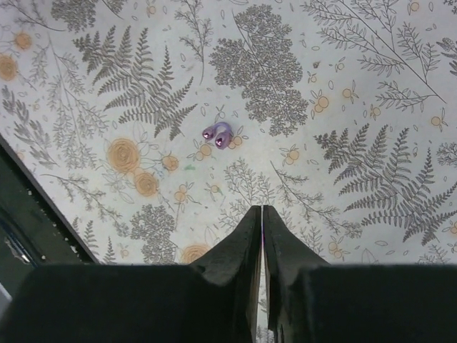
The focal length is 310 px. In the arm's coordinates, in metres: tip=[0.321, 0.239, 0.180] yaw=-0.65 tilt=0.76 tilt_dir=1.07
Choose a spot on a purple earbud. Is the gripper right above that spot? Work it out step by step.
Purple earbud: at (223, 136)
Spot straight below the gripper: (289, 171)
Error right in the picture: about -0.068 m
Error up in the picture: about 0.038 m
Picture right, in the arm's axes = (cos(yaw), sin(yaw)) = (cos(-0.65), sin(-0.65)) = (0.796, -0.605)
Picture up, in the arm's axes = (-sin(yaw), cos(yaw)) = (0.605, 0.796)
Move = error right * picture right + error up * picture up = -0.068 * (0.796, -0.605) + 0.038 * (0.605, 0.796) = (-0.031, 0.071) m
Goal = tip + move = (0.321, 0.239) + (-0.031, 0.071) = (0.290, 0.310) m
Distance to move = sqrt((-0.031)^2 + 0.071^2) = 0.077 m
Lined up (within 0.02 m)? 0.077 >= 0.02, so no
